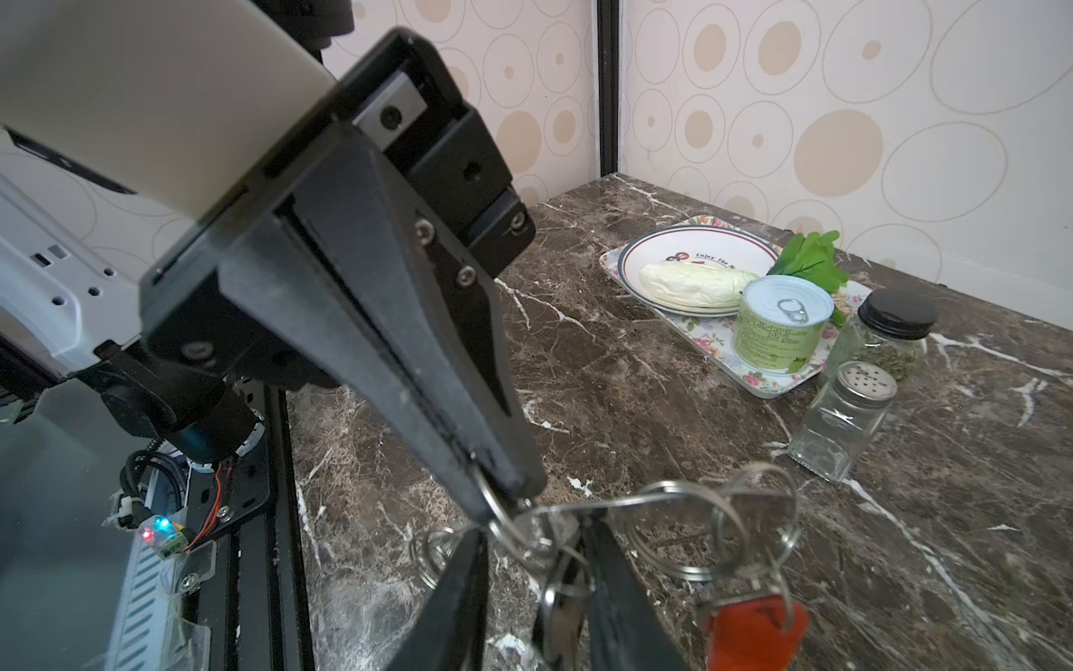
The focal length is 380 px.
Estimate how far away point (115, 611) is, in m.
0.293
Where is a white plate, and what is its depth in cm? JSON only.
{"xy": [721, 247], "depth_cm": 52.6}
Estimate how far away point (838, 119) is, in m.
0.497
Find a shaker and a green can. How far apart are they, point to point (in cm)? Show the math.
Shaker: at (847, 411), depth: about 25.8 cm
Green can: at (784, 311), depth: about 35.1 cm
Offset across the image: about 7.2 cm
Depth offset = 35.1 - 25.8 = 9.3 cm
Total distance = sqrt(offset across the image^2 + depth offset^2) = sqrt(7.2^2 + 9.3^2) = 11.8 cm
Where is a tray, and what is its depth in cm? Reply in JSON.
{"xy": [710, 331], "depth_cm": 42.8}
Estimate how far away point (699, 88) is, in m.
0.637
